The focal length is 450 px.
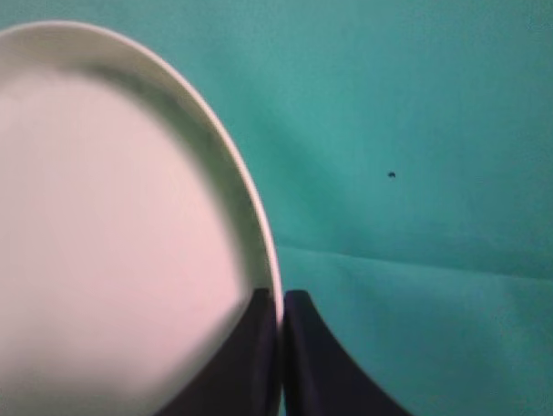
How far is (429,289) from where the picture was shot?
0.244 metres

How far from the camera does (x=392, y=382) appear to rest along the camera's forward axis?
0.802 ft

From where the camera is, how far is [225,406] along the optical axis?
6.7 cm

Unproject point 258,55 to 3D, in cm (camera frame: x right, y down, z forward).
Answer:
(-0.9, -7.7, 22.2)

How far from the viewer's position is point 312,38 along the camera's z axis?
0.225 m

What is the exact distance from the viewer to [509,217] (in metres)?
0.246

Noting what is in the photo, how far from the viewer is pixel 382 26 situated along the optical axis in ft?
0.753

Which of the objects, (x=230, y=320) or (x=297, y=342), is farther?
(x=230, y=320)

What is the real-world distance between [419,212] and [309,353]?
17.5 cm

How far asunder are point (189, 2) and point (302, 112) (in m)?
0.077

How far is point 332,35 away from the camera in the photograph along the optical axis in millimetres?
227

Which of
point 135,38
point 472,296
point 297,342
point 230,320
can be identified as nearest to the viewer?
point 297,342

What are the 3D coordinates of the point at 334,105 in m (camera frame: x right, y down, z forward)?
(0.030, -0.053, 0.229)

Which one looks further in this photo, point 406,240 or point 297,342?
point 406,240

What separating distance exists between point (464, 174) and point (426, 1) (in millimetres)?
94

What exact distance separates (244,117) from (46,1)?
0.105 m

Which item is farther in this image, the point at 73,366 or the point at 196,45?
the point at 196,45

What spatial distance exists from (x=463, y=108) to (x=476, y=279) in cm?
9.3

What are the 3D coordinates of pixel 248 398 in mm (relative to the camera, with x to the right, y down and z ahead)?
(-4, 29, 69)

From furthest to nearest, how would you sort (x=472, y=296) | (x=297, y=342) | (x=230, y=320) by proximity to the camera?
(x=472, y=296)
(x=230, y=320)
(x=297, y=342)

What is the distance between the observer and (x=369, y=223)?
23.7 centimetres

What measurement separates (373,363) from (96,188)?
176 mm

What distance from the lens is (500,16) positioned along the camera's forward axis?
0.779ft
